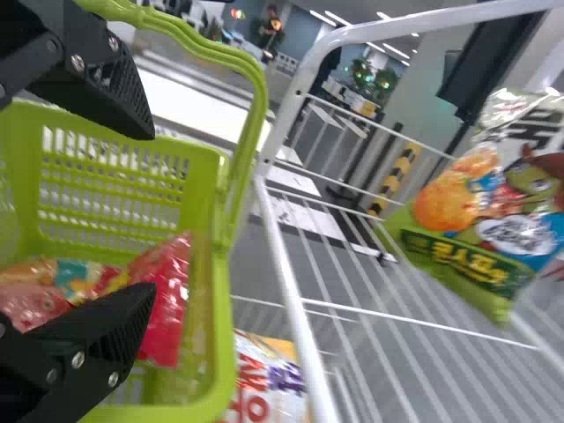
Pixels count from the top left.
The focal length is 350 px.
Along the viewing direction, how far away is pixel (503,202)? Roughly 311 mm.
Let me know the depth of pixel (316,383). Roughly 165 mm from the viewpoint.
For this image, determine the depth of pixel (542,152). 310 mm.
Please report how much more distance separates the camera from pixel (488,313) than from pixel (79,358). by 197 mm
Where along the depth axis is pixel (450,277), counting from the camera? Depth: 317 mm.
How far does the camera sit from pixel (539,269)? I'd estimate 278 mm.
